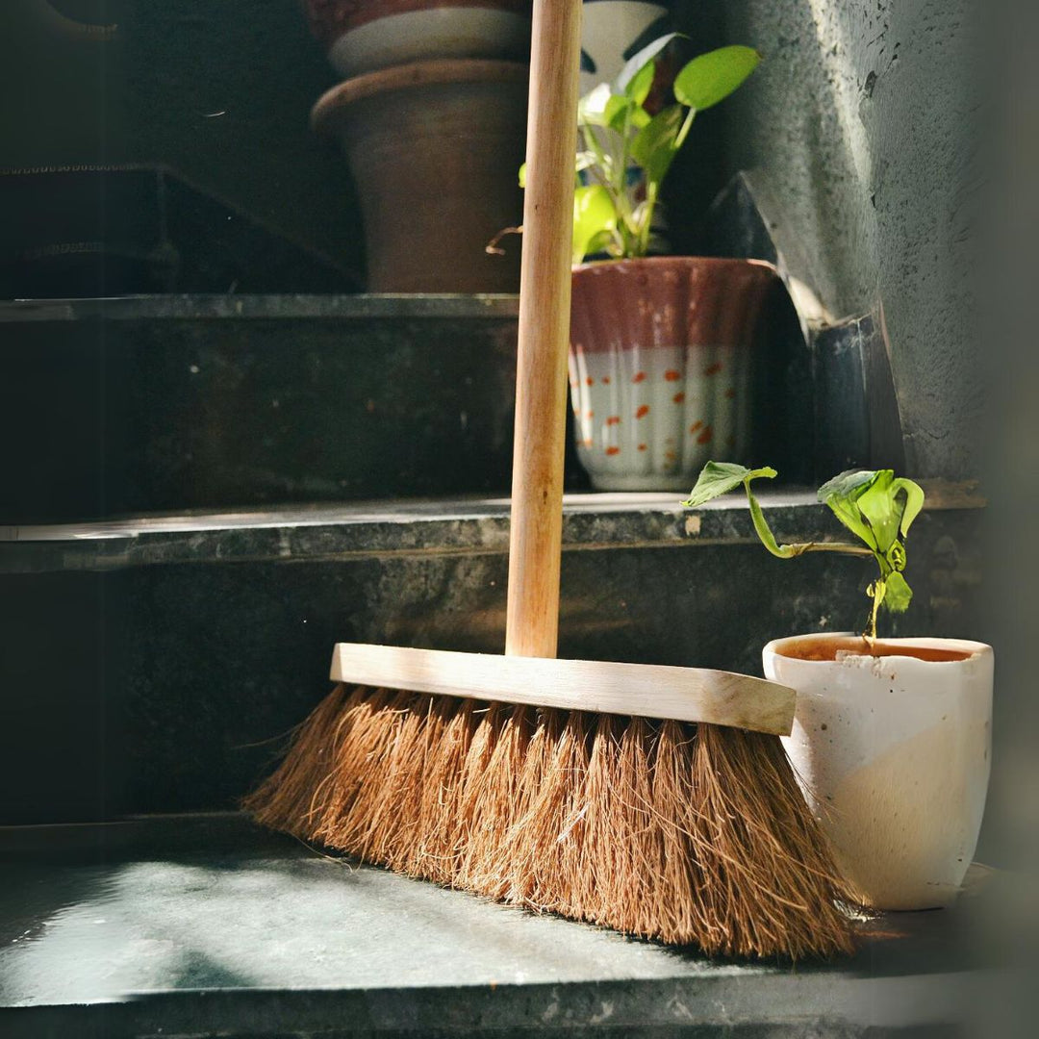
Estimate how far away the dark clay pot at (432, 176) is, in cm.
132.0
